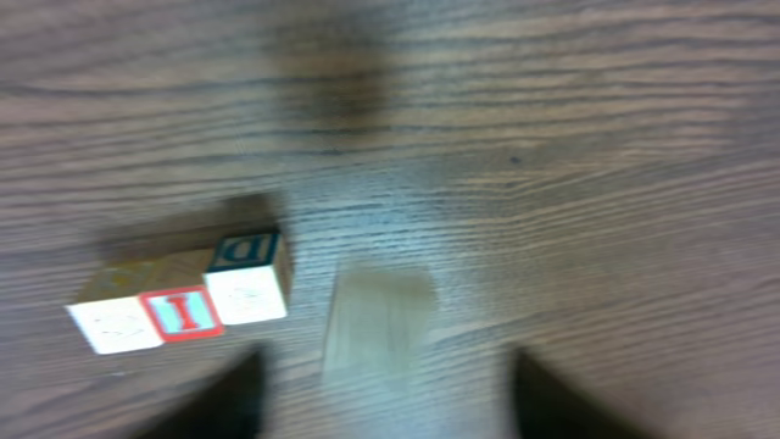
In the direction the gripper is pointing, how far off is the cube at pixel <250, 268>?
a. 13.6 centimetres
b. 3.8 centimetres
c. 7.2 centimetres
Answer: c
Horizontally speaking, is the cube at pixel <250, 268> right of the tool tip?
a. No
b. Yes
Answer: a
